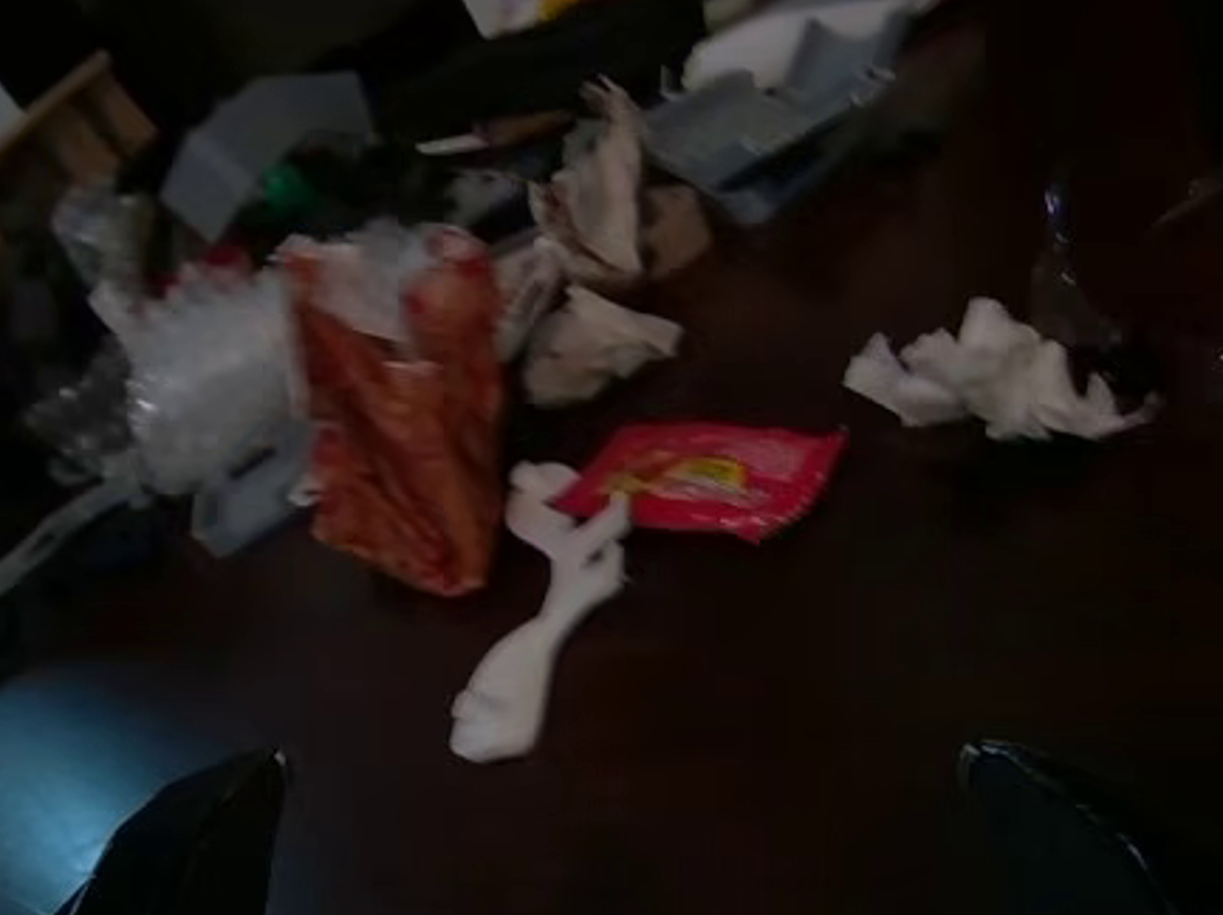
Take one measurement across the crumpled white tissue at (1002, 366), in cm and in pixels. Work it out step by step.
True size ≈ 2.6 cm
Edges: (990, 439), (1011, 317)
Apparent size = √((1011 - 990)² + (439 - 317)²) = 124 px
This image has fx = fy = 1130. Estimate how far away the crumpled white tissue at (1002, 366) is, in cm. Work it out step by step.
Distance = focal length × true size / apparent size = 1130 × 2.6 / 124 = 23.7 cm
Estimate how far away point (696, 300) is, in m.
0.370
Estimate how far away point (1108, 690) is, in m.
0.186
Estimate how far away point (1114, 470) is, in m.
0.222
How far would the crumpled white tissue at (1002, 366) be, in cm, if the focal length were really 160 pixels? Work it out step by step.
Distance = focal length × true size / apparent size = 160 × 2.6 / 124 = 3.4 cm
